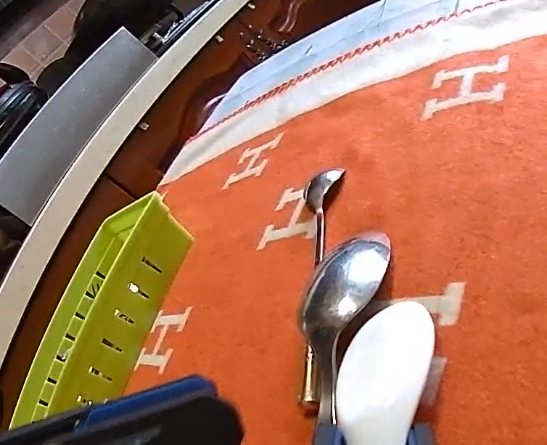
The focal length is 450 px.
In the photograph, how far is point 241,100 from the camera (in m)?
0.51

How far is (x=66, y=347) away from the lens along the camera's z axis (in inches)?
13.71

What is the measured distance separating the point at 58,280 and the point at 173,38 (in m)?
0.47

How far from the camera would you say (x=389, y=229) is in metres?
0.18

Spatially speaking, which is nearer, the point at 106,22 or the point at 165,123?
the point at 165,123

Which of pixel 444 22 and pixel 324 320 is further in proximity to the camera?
pixel 444 22

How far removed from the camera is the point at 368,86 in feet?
0.96

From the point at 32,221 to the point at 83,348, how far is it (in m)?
0.34

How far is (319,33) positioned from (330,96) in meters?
0.22

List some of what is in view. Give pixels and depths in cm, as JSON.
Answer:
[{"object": "white ceramic spoon", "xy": [382, 388], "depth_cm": 11.3}, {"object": "steel spoon", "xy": [350, 279], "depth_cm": 17.0}, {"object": "green tray", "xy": [110, 329], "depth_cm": 27.5}]

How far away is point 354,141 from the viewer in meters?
0.25

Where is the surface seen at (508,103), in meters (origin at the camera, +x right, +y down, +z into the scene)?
(0.106, -0.062, 0.185)

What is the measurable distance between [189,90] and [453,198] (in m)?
0.59

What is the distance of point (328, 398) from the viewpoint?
5.42 inches

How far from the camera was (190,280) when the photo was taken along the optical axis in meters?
0.29

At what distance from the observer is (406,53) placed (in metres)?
0.29

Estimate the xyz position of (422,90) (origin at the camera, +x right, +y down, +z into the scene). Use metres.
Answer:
(0.082, -0.080, 0.243)
